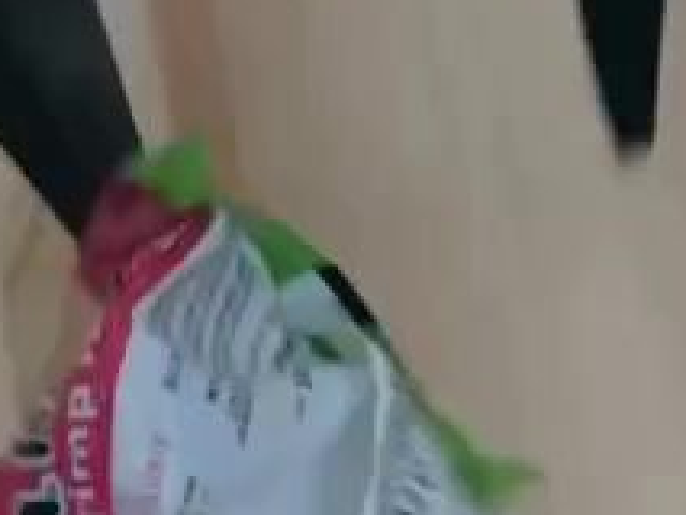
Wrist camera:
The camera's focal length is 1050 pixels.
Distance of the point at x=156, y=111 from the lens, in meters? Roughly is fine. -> 0.25
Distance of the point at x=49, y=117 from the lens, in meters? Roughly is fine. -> 0.13
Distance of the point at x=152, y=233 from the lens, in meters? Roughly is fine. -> 0.13
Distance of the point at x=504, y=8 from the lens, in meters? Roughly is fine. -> 0.27
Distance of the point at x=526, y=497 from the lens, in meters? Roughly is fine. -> 0.23
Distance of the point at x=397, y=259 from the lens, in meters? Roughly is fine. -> 0.25
